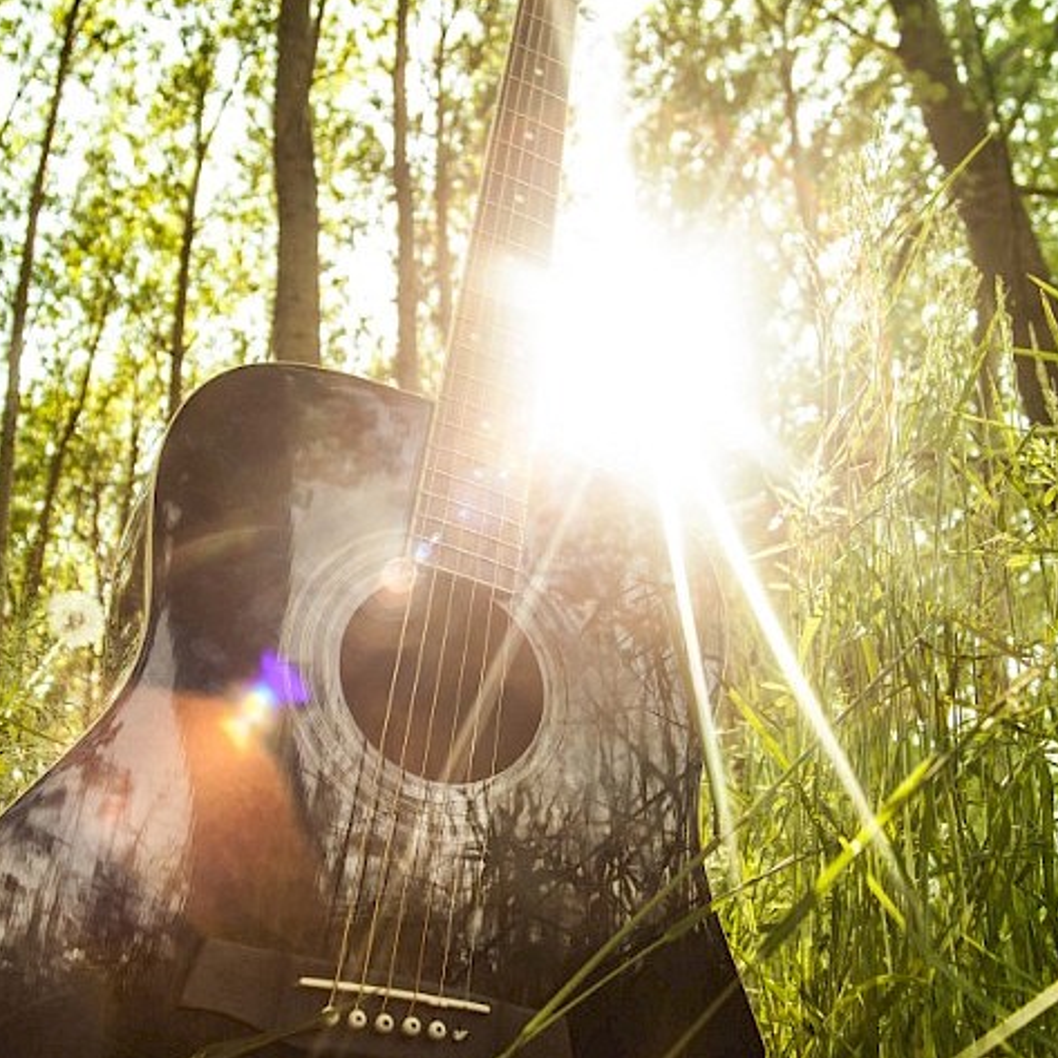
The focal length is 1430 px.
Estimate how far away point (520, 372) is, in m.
0.815
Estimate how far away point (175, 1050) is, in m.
0.561
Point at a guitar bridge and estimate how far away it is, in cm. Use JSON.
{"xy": [372, 1014], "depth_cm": 57.6}
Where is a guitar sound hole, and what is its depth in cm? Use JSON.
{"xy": [441, 678], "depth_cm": 68.7}
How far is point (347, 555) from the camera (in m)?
0.715
